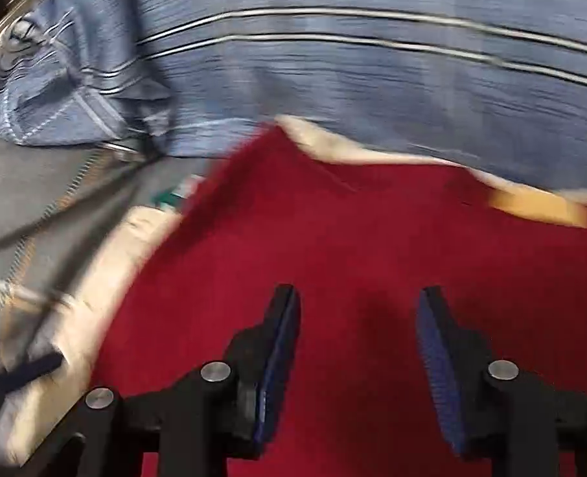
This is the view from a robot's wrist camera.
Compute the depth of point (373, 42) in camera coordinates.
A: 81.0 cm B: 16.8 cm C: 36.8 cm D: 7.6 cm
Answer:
B
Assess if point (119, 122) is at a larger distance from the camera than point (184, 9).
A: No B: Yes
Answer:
B
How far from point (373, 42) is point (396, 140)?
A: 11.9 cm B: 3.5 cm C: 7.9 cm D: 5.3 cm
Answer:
D
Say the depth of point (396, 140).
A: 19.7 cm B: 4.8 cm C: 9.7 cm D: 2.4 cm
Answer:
A
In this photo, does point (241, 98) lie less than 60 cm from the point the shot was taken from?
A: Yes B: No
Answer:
A
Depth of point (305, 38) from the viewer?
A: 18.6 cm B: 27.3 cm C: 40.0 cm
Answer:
A
